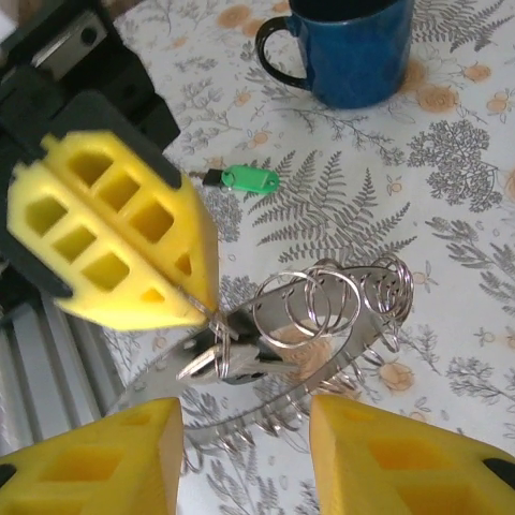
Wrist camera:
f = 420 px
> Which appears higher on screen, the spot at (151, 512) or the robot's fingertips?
the robot's fingertips
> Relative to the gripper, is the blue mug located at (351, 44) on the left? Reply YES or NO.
NO
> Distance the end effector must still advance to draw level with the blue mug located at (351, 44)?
0.255 m
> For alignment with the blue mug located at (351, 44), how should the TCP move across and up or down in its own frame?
0.078 m to the right, 0.083 m up
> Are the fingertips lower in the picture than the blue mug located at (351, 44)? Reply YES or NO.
YES
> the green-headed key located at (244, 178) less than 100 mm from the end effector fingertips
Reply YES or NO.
NO
